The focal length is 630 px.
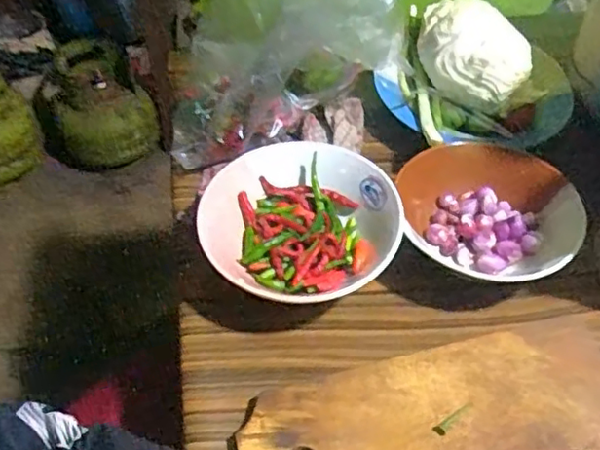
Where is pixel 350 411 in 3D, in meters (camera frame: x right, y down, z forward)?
(0.036, 0.133, 0.449)

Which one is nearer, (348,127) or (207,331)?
(207,331)

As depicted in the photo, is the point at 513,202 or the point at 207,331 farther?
the point at 513,202

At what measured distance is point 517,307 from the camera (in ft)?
1.72

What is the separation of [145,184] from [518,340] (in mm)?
1365

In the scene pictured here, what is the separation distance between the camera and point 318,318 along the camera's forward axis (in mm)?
516

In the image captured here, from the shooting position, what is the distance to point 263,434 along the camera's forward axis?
0.44 meters

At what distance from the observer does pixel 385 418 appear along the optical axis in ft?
1.47

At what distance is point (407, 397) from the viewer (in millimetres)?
454

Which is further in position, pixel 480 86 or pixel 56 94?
pixel 56 94

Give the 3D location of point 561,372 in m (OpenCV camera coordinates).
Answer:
(0.190, 0.107, 0.458)

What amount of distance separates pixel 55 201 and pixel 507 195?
1.34 meters

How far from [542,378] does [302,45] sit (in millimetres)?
330

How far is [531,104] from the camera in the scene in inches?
24.45

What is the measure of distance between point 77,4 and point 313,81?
145.6cm

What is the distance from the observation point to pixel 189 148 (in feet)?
1.99

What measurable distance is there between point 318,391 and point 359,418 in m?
0.04

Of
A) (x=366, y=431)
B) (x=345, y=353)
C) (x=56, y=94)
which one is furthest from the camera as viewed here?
(x=56, y=94)

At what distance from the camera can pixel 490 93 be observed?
616 mm

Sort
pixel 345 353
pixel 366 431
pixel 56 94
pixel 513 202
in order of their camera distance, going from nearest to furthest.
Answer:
pixel 366 431 → pixel 345 353 → pixel 513 202 → pixel 56 94

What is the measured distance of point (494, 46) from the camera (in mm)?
610

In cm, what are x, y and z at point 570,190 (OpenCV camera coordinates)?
(23.2, -3.0, 53.8)

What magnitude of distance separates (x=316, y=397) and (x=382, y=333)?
8.4cm
